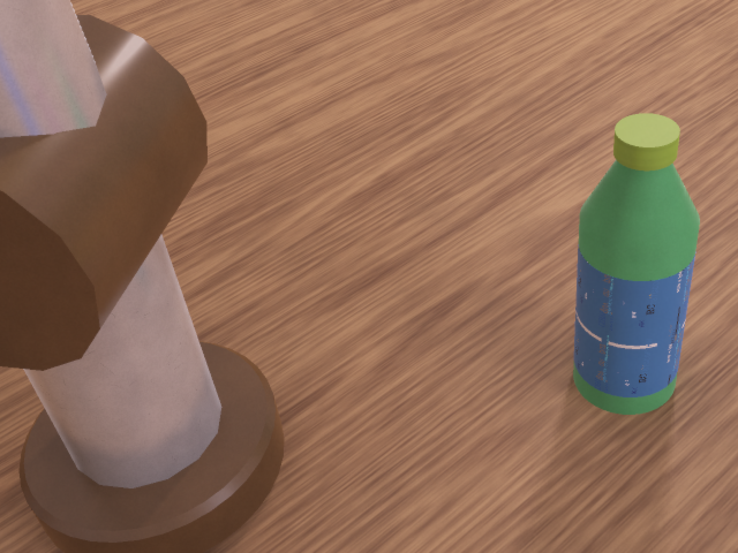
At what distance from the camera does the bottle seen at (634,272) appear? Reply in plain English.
The depth is 44.1 centimeters.
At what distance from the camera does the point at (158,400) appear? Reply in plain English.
Around 44.3 centimeters.
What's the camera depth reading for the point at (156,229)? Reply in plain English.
I'd say 39.5 centimeters.
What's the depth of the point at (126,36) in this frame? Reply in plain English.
40.1 centimeters, roughly.
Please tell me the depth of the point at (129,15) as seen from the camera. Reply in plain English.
It's 101.5 centimeters away.
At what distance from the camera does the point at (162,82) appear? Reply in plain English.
Close to 40.1 centimeters.
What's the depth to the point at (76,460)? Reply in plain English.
I'd say 47.6 centimeters.
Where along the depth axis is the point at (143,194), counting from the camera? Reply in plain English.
About 37.7 centimeters.
